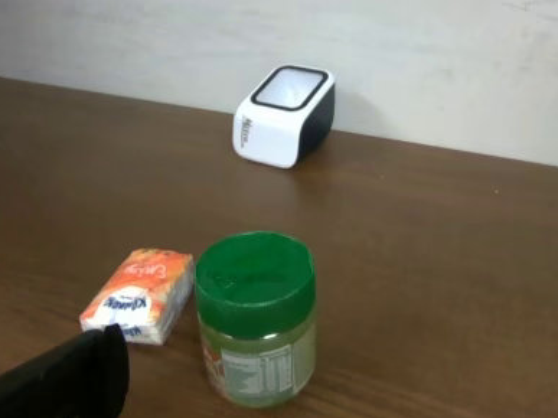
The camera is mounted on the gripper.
Were the jar dragged directly toward the gripper, would it drift right or left in this view?
A: right
B: left
A
For a vector drawn from the orange-and-white packet located at (139,303) to the jar in image coordinates, does its horizontal component point left or right?
A: right
B: left
A
To move the orange-and-white packet located at (139,303) away from the middle of the image, do I slide it right or left?
A: right
B: left
B
